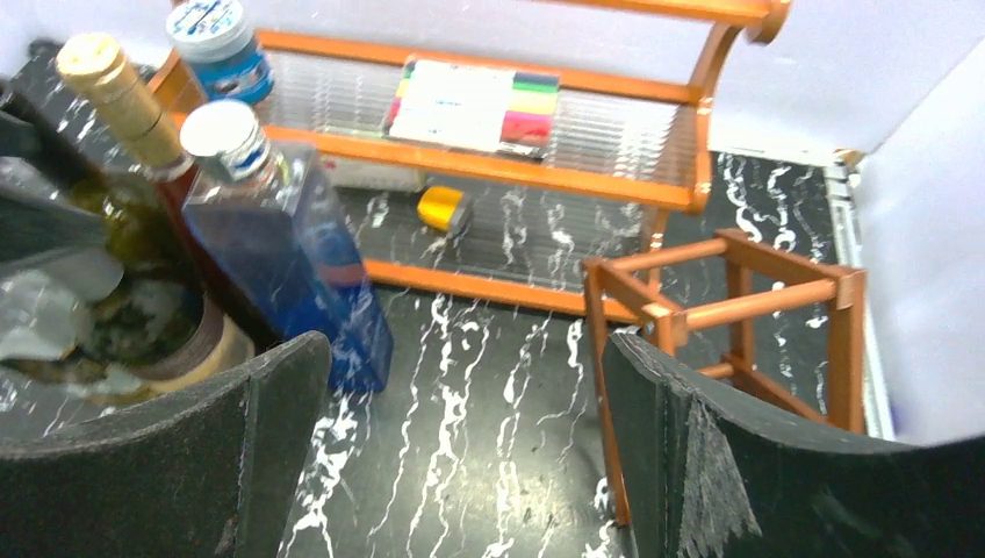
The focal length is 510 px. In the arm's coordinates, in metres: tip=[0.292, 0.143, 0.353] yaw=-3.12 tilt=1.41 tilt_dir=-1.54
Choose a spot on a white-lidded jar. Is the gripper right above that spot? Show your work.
White-lidded jar: pixel (210, 29)
Where the gripper would land: (486, 501)
Offset right in the image ≈ -0.218 m
Offset up in the image ≈ 0.323 m
Image right, in the arm's axes = (cos(yaw), sin(yaw)) = (cos(-3.12), sin(-3.12)) = (-1.000, -0.022)
Image up, in the arm's axes = (-sin(yaw), cos(yaw)) = (0.022, -1.000)
Move = offset right × image right + offset up × image up = -0.218 × (-1.000, -0.022) + 0.323 × (0.022, -1.000) = (0.225, -0.318) m
Goal = tip + move = (0.292, 0.143) + (0.225, -0.318) = (0.517, -0.175) m
Distance to move = √(0.225² + (-0.318)²) = 0.390 m
Lined up (within 0.02 m)? 0.390 ≥ 0.02, so no
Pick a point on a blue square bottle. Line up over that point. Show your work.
Blue square bottle: pixel (265, 215)
Where the gripper would land: (486, 501)
Offset right in the image ≈ -0.108 m
Offset up in the image ≈ 0.100 m
Image right, in the arm's axes = (cos(yaw), sin(yaw)) = (cos(-3.12), sin(-3.12)) = (-1.000, -0.022)
Image up, in the arm's axes = (-sin(yaw), cos(yaw)) = (0.022, -1.000)
Move = offset right × image right + offset up × image up = -0.108 × (-1.000, -0.022) + 0.100 × (0.022, -1.000) = (0.110, -0.098) m
Goal = tip + move = (0.292, 0.143) + (0.110, -0.098) = (0.402, 0.045) m
Distance to move = √(0.110² + (-0.098)²) = 0.147 m
Lined up to begin with (within 0.02 m)? 0.147 ≥ 0.02, so no
